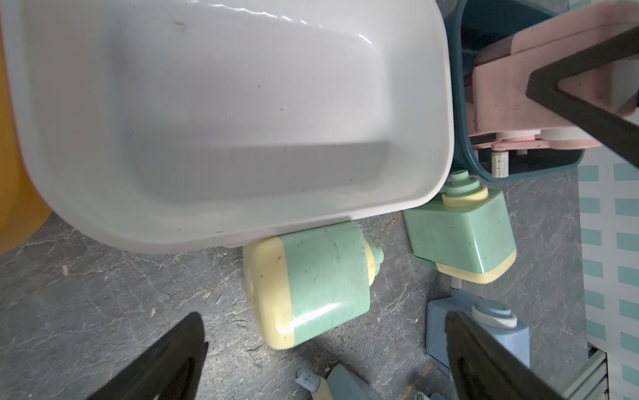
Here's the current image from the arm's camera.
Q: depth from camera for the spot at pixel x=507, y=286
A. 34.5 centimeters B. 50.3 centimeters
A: A
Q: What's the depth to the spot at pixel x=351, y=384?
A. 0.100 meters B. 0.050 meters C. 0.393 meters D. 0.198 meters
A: D
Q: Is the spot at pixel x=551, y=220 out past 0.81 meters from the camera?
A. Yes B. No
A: B
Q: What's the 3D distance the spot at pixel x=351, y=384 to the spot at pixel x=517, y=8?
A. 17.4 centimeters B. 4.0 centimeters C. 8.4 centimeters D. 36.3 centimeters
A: D
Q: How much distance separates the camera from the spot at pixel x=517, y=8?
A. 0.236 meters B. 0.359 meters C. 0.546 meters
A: A
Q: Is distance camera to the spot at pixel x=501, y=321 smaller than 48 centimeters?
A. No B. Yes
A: B
